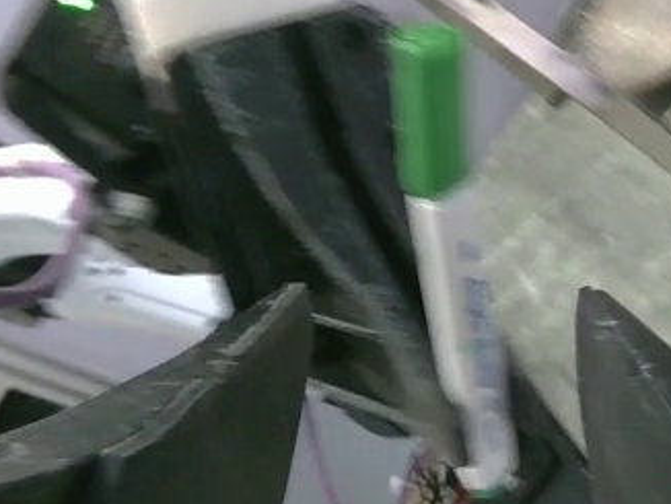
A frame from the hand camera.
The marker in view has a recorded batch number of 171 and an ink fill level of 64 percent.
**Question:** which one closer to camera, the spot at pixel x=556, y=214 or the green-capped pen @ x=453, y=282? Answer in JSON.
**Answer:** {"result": "green-capped pen @ x=453, y=282"}

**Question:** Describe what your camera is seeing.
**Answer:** A white marker with a green cap hangs in view between your two dark gripper fingers, which come in from the lower corners. Behind it are dark, scuffed-looking parts, pale surfaces and a ring of purple and white material on the left. The background on the right is a mottled grey-green surface.

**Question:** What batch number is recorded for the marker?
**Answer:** The marker's recorded batch number is 171.

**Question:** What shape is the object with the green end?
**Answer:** Long and roughly cylindrical

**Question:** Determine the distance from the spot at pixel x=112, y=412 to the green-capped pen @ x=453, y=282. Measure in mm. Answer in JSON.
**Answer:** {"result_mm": 84}

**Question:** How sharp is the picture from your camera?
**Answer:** Soft and blurry

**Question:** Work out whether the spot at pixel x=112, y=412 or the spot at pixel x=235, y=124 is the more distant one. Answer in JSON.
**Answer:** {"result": "spot at pixel x=235, y=124"}

